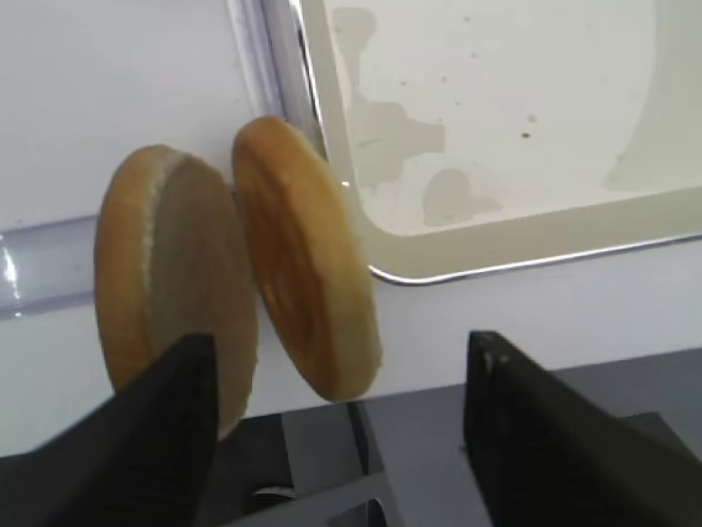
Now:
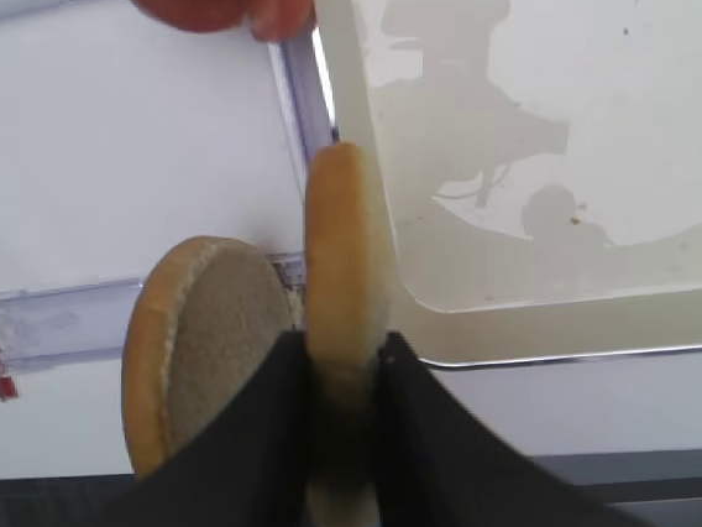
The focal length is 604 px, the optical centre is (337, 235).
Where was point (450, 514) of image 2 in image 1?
on the gripper
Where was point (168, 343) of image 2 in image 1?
[147, 238]
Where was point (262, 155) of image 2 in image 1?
[213, 74]
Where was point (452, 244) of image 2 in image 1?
[411, 163]
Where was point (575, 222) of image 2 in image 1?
[525, 136]
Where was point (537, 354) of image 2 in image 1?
[498, 262]
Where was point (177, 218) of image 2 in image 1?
[117, 147]
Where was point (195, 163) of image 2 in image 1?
[138, 85]
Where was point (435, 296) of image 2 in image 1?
[394, 218]
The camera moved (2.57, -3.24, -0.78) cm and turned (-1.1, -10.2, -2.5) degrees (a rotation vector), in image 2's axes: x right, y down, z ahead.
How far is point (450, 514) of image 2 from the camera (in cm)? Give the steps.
Same point in image 1: it moves with the camera, so can't triangulate
Depth ~ 5.9 cm
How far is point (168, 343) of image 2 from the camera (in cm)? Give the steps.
Same point in image 1: (147, 238)
Lens distortion: small
Corrected for the turn = (147, 238) rotated by (1.1, 10.2, 2.5) degrees = (260, 221)
Disparity in y = 221 - 343 = -122 px
Pixels from centre = 221 - 235 = -14 px
Depth = (focal length * move down - pixels from centre * move ahead) / disparity = (604 * (-3.24) - (-14) * (-0.78)) / (-122) = (-1956.96 - 10.92) / (-122) = -1967.88 / (-122) = 16.1 cm
